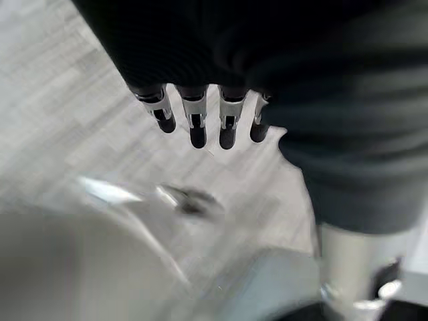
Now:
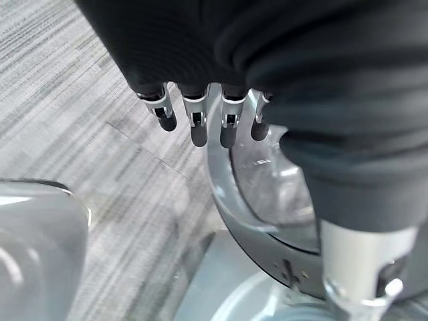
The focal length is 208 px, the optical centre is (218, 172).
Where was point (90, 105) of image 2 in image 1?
hidden
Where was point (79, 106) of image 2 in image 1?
hidden
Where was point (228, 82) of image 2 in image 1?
on the gripper
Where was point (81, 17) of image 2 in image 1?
hidden
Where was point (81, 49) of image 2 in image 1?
hidden
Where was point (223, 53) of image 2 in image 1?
on the gripper
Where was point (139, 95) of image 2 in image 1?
on the gripper
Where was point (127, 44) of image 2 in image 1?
on the gripper
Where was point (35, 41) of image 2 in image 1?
hidden
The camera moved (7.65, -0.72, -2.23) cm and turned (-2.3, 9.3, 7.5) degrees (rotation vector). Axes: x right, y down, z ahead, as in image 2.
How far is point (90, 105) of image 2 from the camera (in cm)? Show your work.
In image 1: hidden, so can't triangulate
Estimated depth ~ 57.8 cm
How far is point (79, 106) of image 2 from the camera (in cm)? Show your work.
In image 1: hidden, so can't triangulate
Estimated depth ~ 56.5 cm
